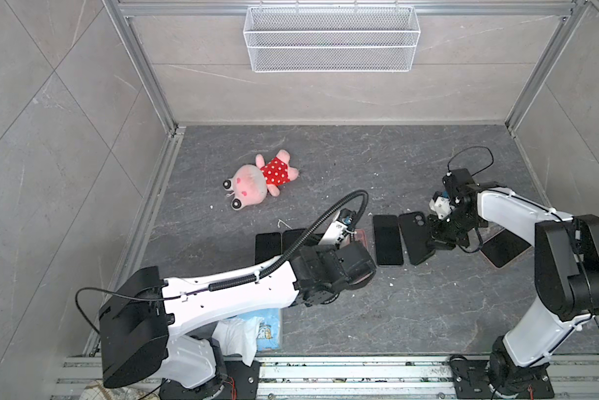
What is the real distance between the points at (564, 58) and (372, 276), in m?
0.88
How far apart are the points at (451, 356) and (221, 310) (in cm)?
57.2
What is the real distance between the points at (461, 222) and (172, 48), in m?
0.91
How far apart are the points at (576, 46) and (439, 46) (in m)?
0.36
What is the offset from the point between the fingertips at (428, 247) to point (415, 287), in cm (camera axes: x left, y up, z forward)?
4.6, -8.5, -5.0
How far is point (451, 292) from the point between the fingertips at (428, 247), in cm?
11.7
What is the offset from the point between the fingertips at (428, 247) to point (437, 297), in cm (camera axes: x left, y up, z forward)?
-0.3, -10.6, -6.4
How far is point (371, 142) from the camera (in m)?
1.19
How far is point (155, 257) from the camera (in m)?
0.93
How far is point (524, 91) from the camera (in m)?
1.16
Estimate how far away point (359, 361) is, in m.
0.78
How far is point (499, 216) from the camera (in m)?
0.64
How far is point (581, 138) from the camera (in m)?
0.97
